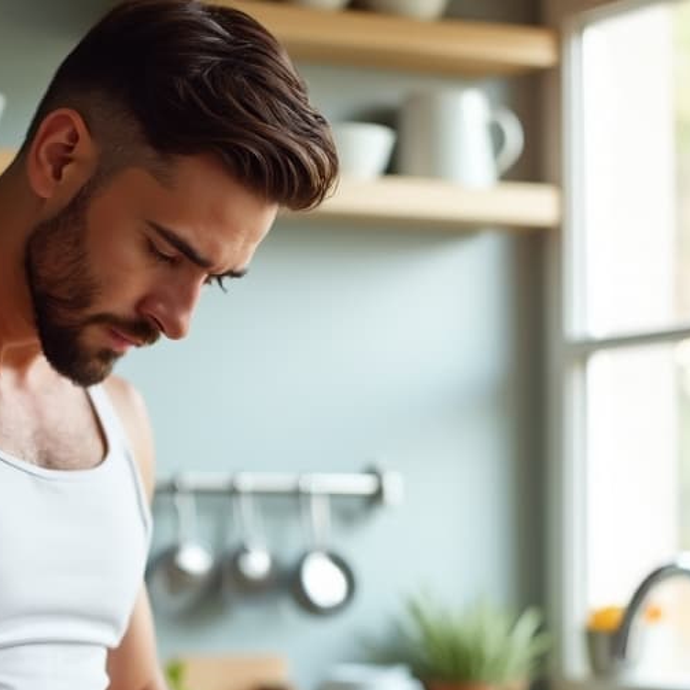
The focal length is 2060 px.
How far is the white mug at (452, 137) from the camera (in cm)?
375.6
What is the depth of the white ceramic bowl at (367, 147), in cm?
361.9
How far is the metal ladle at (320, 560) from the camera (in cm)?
382.4
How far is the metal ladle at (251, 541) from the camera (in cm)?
375.4
